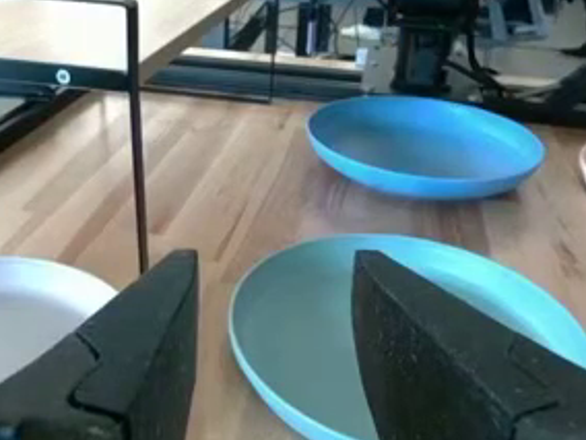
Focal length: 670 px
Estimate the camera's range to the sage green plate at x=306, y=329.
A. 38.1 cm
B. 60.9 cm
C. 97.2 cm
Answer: A
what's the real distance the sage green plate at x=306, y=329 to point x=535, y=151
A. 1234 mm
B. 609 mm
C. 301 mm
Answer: C
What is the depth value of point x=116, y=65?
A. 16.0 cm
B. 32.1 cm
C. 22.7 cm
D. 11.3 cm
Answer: B
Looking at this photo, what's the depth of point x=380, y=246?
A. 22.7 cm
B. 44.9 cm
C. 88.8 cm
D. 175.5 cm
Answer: B
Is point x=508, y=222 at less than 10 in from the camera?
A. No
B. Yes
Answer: A
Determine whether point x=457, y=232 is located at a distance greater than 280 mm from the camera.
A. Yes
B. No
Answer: A
